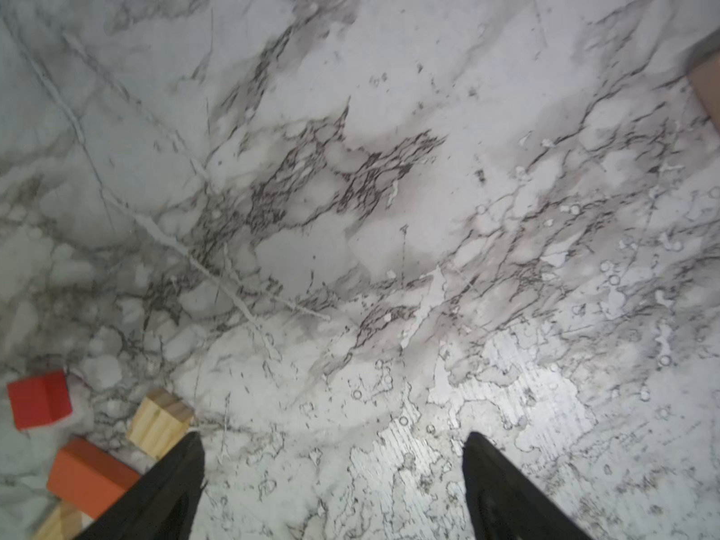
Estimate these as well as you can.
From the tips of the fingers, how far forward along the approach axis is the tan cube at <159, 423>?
70 millimeters.
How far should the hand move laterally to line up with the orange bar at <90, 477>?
157 millimeters left.
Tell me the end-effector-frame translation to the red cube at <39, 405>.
192 millimeters left, 73 millimeters down, 84 millimeters forward.
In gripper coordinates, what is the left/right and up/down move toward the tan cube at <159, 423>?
106 millimeters left, 73 millimeters down.
